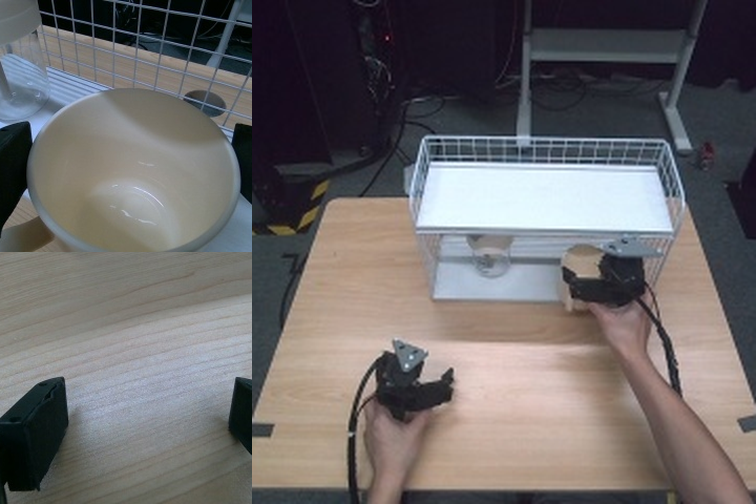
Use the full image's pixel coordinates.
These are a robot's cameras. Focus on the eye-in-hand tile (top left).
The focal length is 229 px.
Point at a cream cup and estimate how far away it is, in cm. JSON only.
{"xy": [133, 170], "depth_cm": 13.9}
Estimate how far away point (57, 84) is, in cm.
27.2
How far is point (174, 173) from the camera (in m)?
0.123
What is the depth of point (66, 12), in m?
1.227
